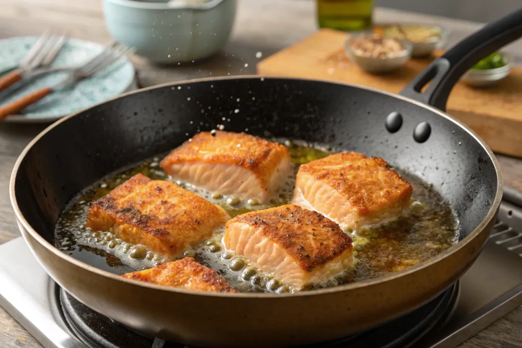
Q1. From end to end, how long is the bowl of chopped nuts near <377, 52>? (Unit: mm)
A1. Around 63 mm

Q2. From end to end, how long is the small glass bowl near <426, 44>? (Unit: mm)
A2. Around 64 mm

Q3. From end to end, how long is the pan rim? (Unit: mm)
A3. Around 269 mm

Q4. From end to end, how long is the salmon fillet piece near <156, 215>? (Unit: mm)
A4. Around 90 mm

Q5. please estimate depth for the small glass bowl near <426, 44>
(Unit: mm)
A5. Around 831 mm

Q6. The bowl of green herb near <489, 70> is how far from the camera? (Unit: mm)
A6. Around 753 mm

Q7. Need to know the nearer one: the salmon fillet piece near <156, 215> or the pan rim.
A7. The pan rim

